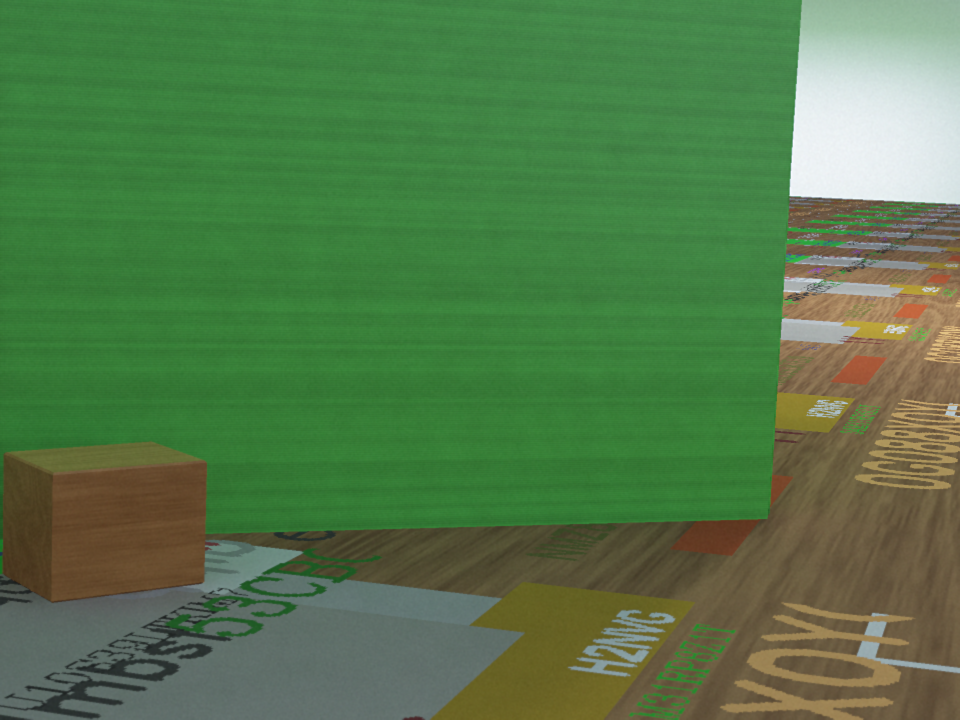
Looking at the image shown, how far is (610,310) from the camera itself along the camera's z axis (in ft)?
1.580

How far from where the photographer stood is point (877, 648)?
1.230ft

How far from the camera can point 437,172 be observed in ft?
1.515

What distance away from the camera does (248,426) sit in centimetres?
45.5

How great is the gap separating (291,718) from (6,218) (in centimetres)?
17.3

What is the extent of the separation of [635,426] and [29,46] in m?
0.189

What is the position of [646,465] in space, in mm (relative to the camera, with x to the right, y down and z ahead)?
(46, 29, 491)

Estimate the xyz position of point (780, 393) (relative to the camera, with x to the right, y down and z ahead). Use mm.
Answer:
(132, 15, 774)

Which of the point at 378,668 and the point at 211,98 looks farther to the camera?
the point at 211,98

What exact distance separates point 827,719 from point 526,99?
20.2 cm

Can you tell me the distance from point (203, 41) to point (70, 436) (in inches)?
4.11

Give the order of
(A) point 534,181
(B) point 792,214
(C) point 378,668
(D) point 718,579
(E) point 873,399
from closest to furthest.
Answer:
(C) point 378,668, (D) point 718,579, (A) point 534,181, (E) point 873,399, (B) point 792,214

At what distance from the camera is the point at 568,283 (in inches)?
18.77

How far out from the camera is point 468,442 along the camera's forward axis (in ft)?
1.555

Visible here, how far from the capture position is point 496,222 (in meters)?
0.469

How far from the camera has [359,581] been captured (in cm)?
41.3

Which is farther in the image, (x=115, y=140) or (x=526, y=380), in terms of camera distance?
(x=526, y=380)
